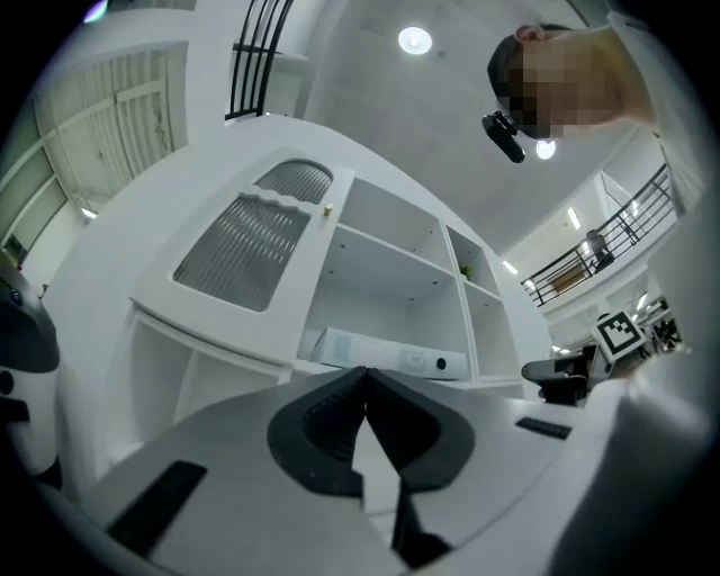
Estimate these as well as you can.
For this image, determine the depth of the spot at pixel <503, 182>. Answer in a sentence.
The spot at pixel <503, 182> sits about 2057 mm away.

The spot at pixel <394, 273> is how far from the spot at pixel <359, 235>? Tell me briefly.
174 mm or so.

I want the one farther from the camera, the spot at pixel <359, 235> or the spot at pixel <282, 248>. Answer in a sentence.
The spot at pixel <359, 235> is deeper.

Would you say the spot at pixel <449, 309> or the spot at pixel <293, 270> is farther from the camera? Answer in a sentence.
That would be the spot at pixel <449, 309>.

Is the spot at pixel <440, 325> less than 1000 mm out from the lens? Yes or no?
Yes

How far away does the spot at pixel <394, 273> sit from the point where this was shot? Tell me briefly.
Looks like 517 mm.

